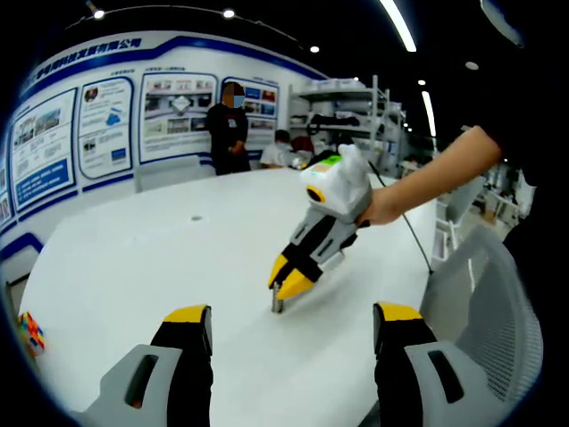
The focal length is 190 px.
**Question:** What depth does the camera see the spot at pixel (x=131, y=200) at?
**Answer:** approximately 69.5 cm

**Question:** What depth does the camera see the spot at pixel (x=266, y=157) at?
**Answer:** approximately 244.6 cm

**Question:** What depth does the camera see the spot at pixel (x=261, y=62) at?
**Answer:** approximately 211.2 cm

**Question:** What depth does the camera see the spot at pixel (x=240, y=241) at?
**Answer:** approximately 43.8 cm

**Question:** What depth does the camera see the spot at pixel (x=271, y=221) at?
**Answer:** approximately 55.2 cm

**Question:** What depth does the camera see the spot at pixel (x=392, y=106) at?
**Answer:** approximately 258.2 cm

